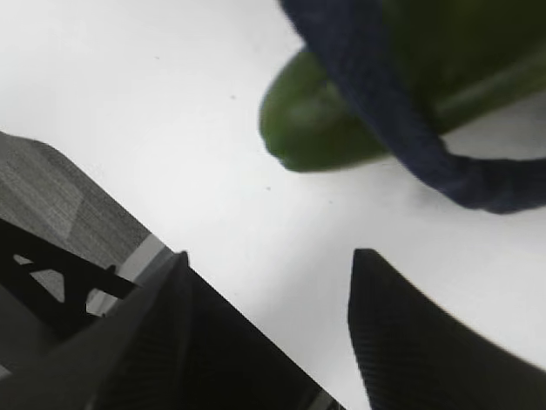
* **the spot at <385, 191> or the spot at <300, 304> farther away:** The spot at <300, 304>.
* **the spot at <378, 153> depth estimate:** 128 millimeters.
* **camera-to-spot at <161, 331> distance:** 93 millimeters.
* **camera depth of the spot at <318, 155>:** 132 millimeters.
* **more remote of the spot at <266, 231> and the spot at <454, 167>:** The spot at <266, 231>.
